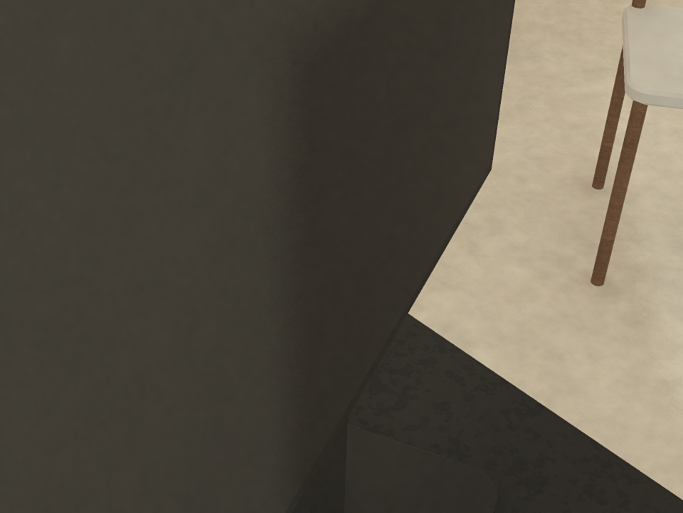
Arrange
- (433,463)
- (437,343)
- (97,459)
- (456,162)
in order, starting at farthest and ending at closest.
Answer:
(437,343) > (433,463) > (456,162) > (97,459)

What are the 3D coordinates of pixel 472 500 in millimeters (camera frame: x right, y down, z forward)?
(91, 169, 654)

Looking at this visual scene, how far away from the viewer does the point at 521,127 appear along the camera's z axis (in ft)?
8.265

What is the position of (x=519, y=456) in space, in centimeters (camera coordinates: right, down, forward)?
(13.2, 14.8, 69.9)

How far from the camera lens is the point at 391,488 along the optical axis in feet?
2.168

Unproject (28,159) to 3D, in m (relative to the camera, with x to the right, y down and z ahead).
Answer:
(-0.071, -0.022, 0.214)

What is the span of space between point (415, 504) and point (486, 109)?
281 mm

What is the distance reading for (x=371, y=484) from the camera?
0.663m

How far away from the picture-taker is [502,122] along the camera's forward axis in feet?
8.318

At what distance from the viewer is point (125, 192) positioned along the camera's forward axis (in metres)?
0.256

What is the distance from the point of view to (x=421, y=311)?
6.276 feet

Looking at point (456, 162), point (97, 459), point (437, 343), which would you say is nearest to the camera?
point (97, 459)

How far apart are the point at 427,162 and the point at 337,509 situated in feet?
0.765

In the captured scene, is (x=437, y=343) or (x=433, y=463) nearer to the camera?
(x=433, y=463)

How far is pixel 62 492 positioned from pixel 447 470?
44.5 cm

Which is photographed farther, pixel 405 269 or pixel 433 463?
pixel 433 463

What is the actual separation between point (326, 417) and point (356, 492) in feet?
0.589

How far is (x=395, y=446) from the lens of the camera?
69.1 cm

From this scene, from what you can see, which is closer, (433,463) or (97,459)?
(97,459)

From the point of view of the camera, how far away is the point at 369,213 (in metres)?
0.472

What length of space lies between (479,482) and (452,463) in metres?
0.024

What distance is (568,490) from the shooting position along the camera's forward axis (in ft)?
2.216

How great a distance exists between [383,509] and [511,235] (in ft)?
5.051
